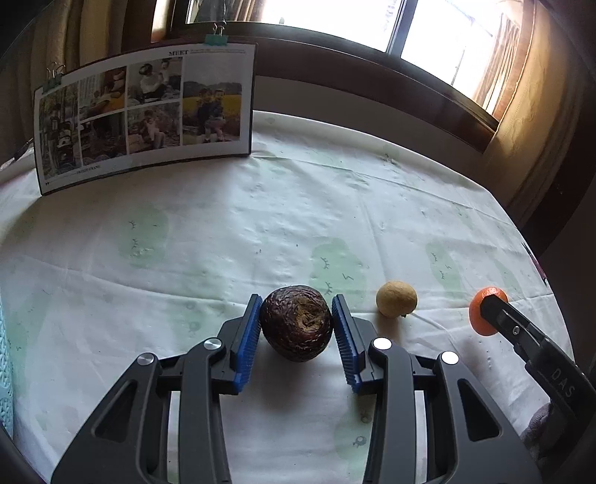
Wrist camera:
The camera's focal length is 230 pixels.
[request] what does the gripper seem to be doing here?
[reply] It seems to be picking up or placing a dark, wrinkled round fruit on the table.
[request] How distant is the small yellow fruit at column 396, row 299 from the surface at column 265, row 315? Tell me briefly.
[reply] Around 3.4in, point to point.
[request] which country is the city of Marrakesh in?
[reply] Marrakesh is in Morocco.
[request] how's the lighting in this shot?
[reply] Bright window at the back, dimmer indoors
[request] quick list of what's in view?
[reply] A gripper holding a dark wrinkled round item, a small tan round item, an orange round item by a black handheld tool, a photo sheet with clips, a pale tablecloth, a window and curtains.
